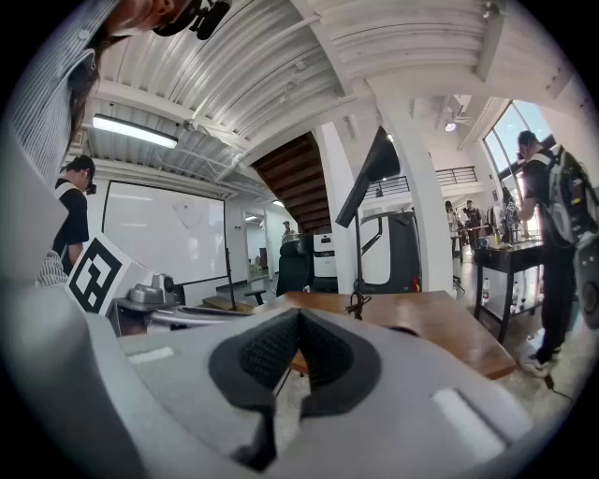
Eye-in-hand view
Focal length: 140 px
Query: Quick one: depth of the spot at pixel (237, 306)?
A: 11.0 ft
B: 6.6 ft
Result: B: 6.6 ft
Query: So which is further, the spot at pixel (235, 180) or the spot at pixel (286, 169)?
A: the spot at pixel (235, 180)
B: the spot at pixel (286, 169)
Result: A: the spot at pixel (235, 180)
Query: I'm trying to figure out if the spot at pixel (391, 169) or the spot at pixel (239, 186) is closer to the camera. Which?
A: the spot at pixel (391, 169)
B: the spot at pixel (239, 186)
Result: A: the spot at pixel (391, 169)
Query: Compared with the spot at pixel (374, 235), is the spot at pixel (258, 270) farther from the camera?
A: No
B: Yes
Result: B: Yes
